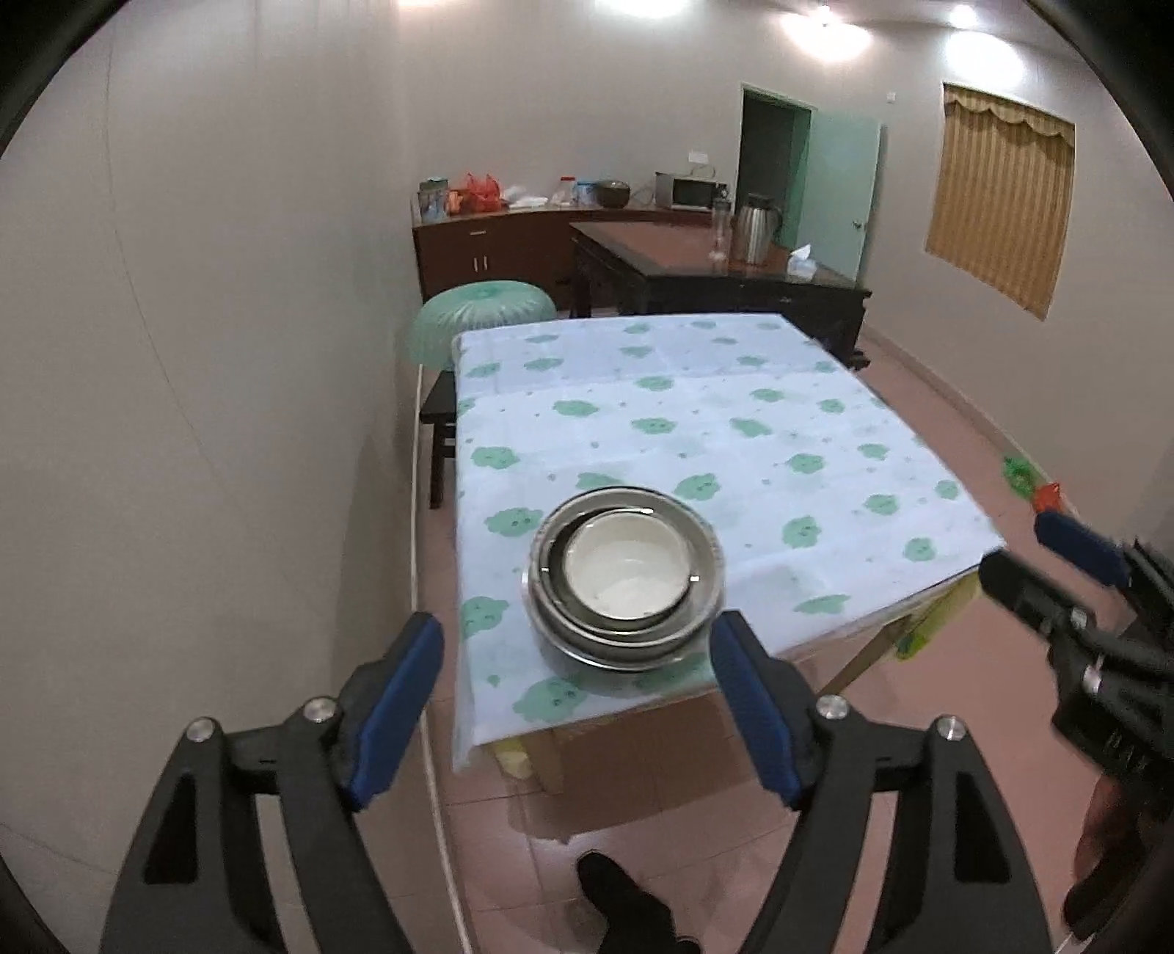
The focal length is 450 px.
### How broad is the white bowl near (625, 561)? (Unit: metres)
I'd put it at 0.106 metres.

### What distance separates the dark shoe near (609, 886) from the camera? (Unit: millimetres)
It's 673 millimetres away.

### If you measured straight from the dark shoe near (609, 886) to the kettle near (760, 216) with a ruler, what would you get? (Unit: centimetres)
Roughly 194.1 centimetres.

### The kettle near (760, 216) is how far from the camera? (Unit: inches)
Roughly 48.0 inches.

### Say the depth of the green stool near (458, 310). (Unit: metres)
It's roughly 1.449 metres from the lens.

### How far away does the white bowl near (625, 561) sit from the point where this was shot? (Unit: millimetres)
377 millimetres, roughly.

